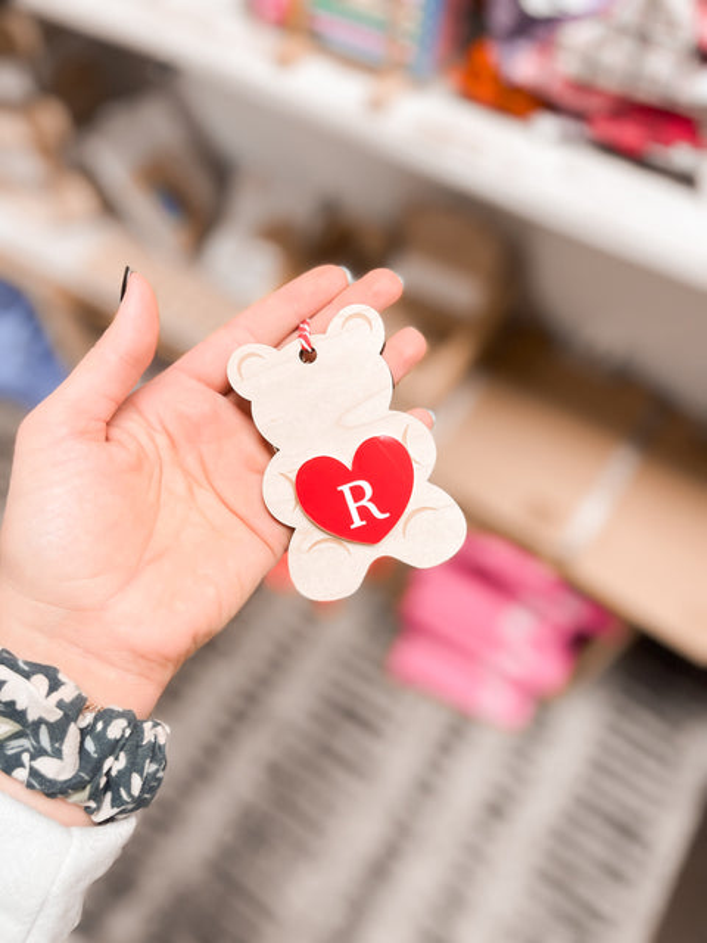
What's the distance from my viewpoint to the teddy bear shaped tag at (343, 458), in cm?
Looks like 40cm.
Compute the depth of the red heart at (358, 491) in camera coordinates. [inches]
16in, roughly.
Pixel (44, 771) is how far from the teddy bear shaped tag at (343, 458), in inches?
roughly 6in
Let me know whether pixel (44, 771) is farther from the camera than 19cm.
Yes.
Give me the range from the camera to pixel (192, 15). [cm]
The camera is 59cm from pixel (192, 15).
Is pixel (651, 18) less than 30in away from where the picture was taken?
Yes.
